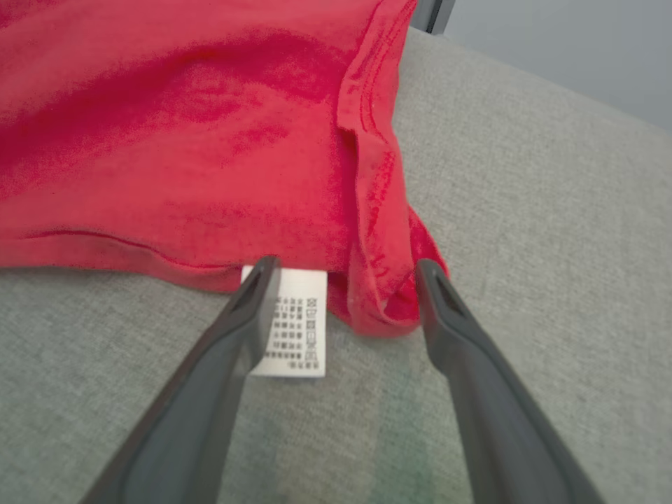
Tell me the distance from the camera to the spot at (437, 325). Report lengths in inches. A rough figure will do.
3 in

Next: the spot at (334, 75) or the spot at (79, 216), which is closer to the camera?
the spot at (79, 216)

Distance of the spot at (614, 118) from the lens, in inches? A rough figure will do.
9 in

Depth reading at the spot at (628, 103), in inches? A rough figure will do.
17 in

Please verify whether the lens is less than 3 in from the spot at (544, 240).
nope

